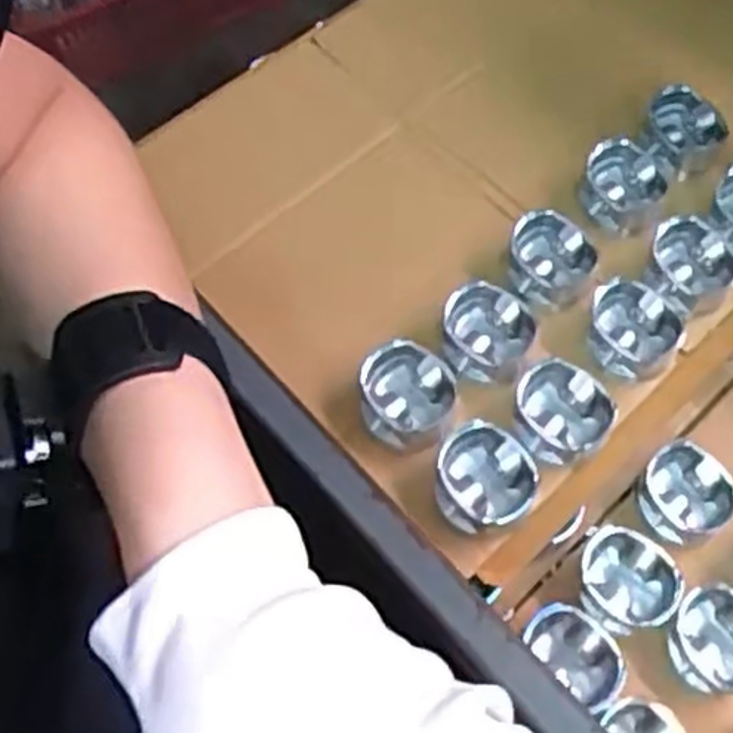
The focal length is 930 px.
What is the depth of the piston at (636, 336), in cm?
76.0
